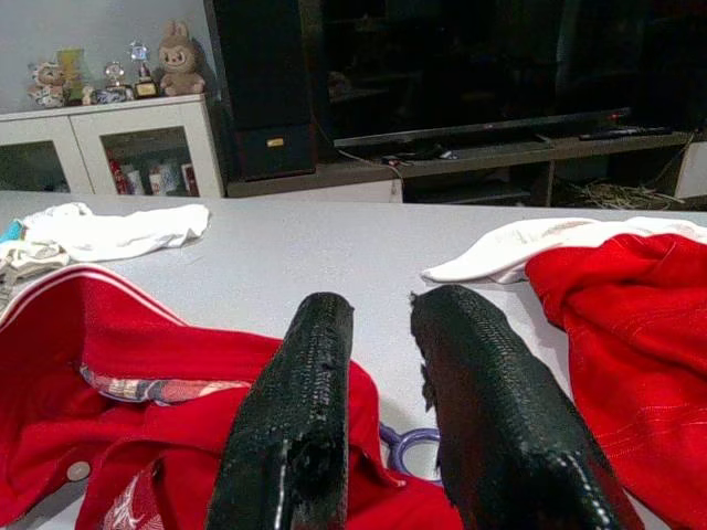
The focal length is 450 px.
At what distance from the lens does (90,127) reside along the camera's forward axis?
122.6 cm

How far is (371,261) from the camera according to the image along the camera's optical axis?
0.533 metres

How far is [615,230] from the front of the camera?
0.414 m

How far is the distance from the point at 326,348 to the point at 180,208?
0.722 metres

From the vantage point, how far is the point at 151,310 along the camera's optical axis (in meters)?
0.280

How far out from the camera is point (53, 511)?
0.242 meters

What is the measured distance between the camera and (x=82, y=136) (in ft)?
4.035

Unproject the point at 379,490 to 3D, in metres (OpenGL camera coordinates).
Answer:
(0.012, -0.109, -0.207)

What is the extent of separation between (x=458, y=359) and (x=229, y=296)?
0.431 m

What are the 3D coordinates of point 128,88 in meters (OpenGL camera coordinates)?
(-0.705, 0.528, -1.376)

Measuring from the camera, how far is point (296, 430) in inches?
2.31

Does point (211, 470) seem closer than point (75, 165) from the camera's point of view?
Yes

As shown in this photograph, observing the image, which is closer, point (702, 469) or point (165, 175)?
point (702, 469)

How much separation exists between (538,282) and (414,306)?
0.321 metres

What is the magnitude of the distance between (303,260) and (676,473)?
16.55 inches

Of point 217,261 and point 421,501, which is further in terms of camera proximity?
point 217,261

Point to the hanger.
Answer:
(411, 445)

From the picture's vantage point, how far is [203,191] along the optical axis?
1326 millimetres
